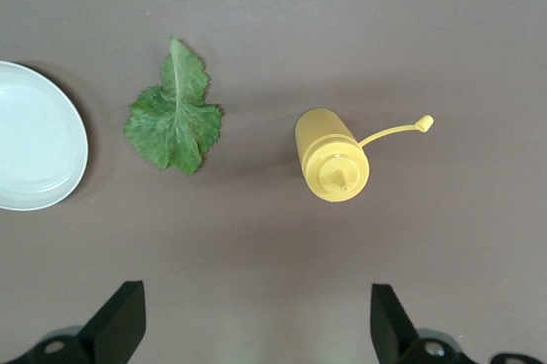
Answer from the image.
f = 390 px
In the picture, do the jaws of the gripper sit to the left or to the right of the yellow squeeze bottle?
Left.
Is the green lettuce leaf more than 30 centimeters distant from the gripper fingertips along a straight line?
Yes.
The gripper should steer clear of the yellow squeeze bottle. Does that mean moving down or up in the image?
Down.
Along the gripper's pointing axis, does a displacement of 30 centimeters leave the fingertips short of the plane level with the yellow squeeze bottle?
No.
